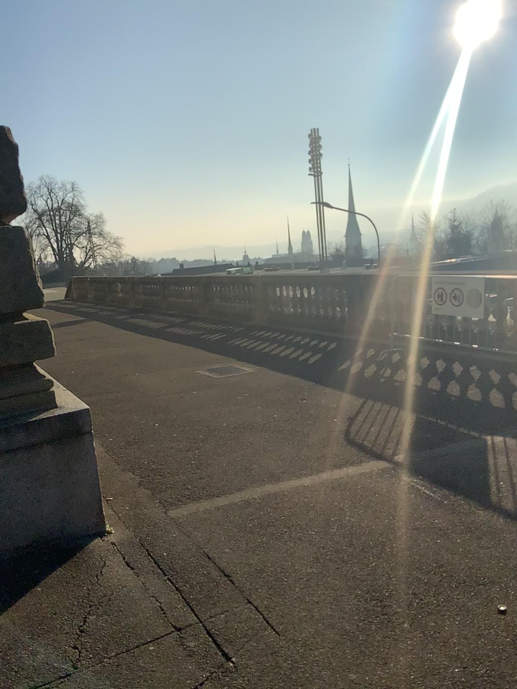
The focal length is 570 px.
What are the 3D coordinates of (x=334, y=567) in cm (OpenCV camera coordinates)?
(36, 110, 269)

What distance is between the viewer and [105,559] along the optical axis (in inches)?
114

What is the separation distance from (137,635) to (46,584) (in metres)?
0.64

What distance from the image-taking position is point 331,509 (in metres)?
3.29

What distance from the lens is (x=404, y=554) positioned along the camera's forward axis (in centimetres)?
278

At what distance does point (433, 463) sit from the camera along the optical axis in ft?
13.1

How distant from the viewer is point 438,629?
2.24 m

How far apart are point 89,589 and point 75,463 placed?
0.69m

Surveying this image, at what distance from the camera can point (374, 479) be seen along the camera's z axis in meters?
3.65

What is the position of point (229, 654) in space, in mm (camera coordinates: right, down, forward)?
(-108, 1203, 2152)

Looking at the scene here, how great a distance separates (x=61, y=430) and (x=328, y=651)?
1715mm

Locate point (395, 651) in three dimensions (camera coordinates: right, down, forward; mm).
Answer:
(522, 1185, 2139)

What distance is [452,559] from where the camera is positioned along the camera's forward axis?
8.91 ft

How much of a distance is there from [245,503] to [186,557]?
64 cm

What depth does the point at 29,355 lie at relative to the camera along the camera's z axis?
3.03 meters

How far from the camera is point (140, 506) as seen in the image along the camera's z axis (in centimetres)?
346
